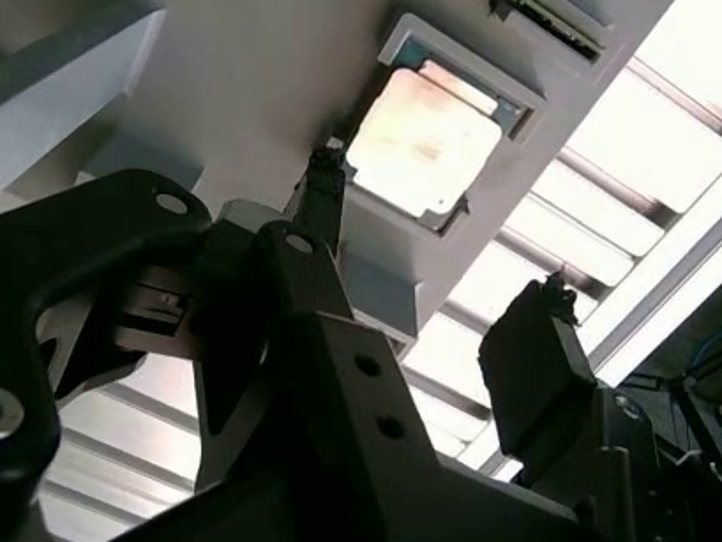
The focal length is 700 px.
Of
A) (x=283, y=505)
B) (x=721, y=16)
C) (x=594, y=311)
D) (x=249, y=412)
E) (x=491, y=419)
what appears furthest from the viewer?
(x=491, y=419)

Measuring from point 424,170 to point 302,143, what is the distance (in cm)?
4.6

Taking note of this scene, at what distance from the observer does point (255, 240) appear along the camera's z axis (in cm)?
11.4

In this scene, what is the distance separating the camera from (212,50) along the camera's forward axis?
9.52 inches

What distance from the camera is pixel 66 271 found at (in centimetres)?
8.7

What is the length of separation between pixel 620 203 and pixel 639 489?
200 mm

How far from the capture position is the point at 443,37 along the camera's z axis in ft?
0.74

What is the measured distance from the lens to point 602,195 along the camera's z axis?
270 millimetres

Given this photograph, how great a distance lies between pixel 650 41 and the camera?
0.791ft

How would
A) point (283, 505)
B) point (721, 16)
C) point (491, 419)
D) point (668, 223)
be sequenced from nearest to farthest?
point (283, 505)
point (721, 16)
point (668, 223)
point (491, 419)

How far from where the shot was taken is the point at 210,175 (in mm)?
264

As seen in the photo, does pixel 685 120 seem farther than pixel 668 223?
No

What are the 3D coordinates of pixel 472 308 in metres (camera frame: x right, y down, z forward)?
(0.048, 0.016, 0.299)

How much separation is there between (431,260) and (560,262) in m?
0.05

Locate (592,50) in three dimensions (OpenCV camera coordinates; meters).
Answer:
(0.071, -0.068, 0.216)

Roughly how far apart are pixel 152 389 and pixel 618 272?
214mm

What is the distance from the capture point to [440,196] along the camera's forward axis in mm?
250

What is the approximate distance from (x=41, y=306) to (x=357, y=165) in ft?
0.57

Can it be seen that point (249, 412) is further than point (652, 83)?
No

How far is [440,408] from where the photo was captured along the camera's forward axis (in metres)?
0.33

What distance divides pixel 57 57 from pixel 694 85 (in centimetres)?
20.7

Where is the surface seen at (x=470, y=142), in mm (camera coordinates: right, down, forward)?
(37, -44, 239)

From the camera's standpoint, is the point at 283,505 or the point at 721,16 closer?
the point at 283,505
